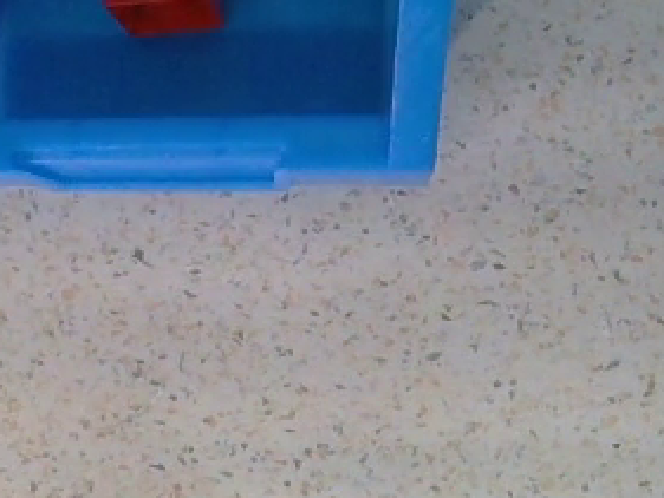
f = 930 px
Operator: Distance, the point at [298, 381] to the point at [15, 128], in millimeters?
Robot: 116 millimeters
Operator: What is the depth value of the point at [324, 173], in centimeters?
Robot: 24.4 centimeters
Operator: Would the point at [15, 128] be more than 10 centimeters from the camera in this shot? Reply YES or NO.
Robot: YES
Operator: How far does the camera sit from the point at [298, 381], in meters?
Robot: 0.292 meters
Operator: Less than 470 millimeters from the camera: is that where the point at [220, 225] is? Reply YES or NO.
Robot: YES
